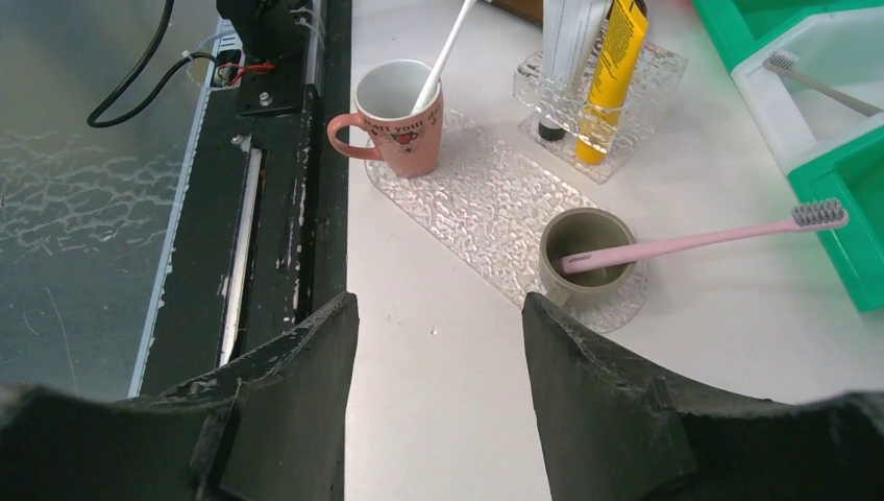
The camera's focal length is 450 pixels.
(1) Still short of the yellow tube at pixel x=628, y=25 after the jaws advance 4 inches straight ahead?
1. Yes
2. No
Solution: 1. Yes
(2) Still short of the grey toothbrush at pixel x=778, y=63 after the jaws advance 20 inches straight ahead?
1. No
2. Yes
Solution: 1. No
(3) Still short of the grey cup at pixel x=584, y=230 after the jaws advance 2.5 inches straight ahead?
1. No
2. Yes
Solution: 2. Yes
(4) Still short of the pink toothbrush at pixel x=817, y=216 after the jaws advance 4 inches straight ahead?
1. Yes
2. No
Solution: 2. No
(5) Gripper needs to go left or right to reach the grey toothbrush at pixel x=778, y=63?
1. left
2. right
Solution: 2. right
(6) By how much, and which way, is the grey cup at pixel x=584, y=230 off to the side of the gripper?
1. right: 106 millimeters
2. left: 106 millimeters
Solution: 1. right: 106 millimeters
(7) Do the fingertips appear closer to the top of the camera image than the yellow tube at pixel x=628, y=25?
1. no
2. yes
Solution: 1. no
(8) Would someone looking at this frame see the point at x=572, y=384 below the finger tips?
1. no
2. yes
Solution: 2. yes
